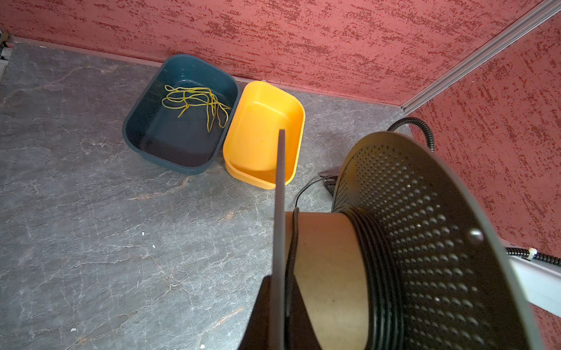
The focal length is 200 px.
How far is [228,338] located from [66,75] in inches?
22.64

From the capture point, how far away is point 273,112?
0.551 m

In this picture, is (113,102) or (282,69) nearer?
(113,102)

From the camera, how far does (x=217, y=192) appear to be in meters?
0.431

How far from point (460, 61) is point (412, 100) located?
172 mm

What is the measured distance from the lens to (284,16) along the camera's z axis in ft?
1.430

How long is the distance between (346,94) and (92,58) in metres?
0.718

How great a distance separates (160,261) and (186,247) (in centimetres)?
4.6

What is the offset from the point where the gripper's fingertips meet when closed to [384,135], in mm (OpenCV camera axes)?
(69, -74, 33)

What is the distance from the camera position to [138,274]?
0.339 m

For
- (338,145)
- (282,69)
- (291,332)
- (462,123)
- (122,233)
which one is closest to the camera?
(291,332)

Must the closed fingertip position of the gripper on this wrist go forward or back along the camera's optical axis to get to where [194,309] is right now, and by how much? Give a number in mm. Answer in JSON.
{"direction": "forward", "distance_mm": 257}

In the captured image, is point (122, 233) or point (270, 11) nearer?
point (122, 233)

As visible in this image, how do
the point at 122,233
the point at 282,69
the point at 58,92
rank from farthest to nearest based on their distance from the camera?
the point at 282,69
the point at 58,92
the point at 122,233

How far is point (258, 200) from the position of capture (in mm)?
459

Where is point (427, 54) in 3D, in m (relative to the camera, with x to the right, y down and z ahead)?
(0.451, -0.338, 0.595)

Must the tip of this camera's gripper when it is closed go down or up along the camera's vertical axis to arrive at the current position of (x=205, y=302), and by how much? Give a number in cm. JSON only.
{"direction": "down", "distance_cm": 16.9}

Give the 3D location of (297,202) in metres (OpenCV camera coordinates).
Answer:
(0.047, 0.068, 0.494)

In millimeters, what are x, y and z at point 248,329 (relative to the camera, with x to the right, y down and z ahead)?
(-10, 48, 64)

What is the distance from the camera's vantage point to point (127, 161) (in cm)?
38.8

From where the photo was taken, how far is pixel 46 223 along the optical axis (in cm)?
31.8

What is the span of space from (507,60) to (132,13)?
0.984 metres

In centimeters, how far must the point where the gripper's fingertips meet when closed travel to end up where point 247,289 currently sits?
34.5

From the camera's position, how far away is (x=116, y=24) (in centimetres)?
40.9

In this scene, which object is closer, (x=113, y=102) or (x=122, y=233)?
(x=122, y=233)

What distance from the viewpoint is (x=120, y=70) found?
0.440m

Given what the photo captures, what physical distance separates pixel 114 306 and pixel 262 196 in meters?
0.310
